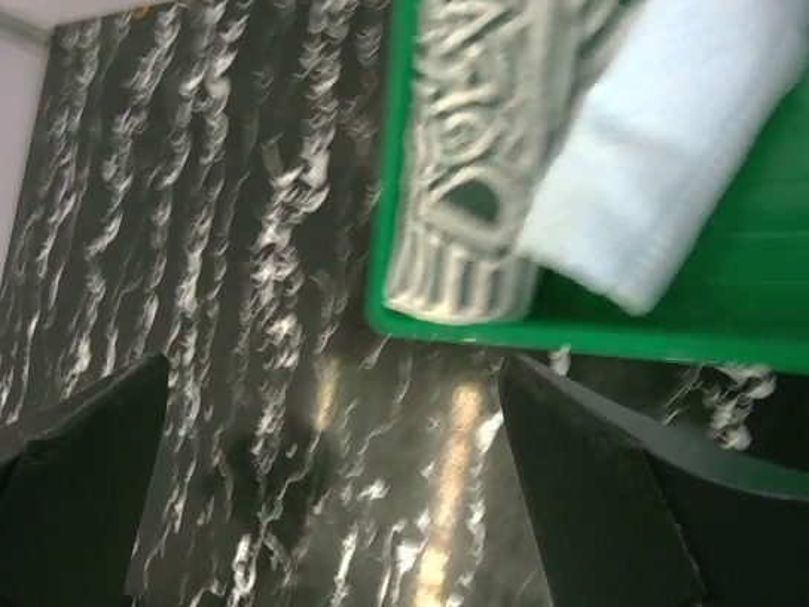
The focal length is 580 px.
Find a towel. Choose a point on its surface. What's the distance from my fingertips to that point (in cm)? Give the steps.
Where the fingertips would meet: pixel (332, 368), depth ≈ 14.9 cm
Towel: pixel (665, 128), depth ≈ 27.1 cm
Forward = object depth - fingertip depth = 27.1 - 14.9 = 12.2 cm
Right of the fingertips ≈ 15.5 cm
Down from the fingertips ≈ -9.6 cm
Total distance = √(forward² + right² + down²) = √(12.2² + 15.5² + (-9.6)²) = 21.9 cm
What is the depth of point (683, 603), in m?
0.071
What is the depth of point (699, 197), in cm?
27.3
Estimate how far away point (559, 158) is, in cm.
29.4
